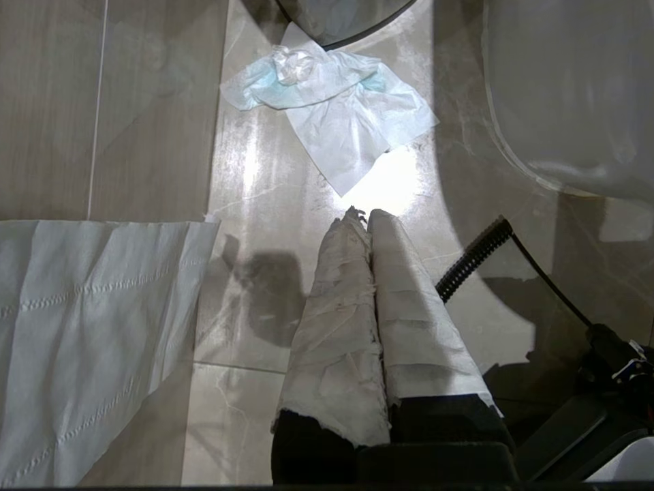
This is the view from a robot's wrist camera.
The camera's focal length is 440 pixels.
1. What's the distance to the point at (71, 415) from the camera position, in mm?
151 mm
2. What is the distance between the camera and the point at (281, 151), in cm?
58.4 cm
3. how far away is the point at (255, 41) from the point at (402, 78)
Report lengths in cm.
20.0 cm
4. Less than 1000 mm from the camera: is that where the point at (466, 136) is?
Yes
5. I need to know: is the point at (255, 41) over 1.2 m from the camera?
No
